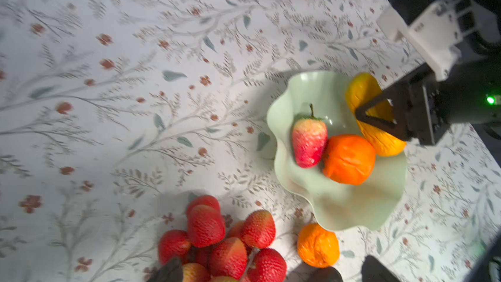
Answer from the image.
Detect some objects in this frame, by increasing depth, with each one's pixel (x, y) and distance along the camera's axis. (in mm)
1. red strawberry: [229, 258], 182 mm
2. red strawberry: [206, 227], 187 mm
3. red strawberry: [258, 230], 197 mm
4. red strawberry: [175, 243], 199 mm
5. red strawberry: [202, 255], 203 mm
6. red strawberry: [235, 231], 223 mm
7. red strawberry: [209, 200], 228 mm
8. small orange fruit: [317, 247], 237 mm
9. small orange fruit: [348, 159], 265 mm
10. red strawberry: [309, 136], 280 mm
11. light green bowl: [336, 206], 281 mm

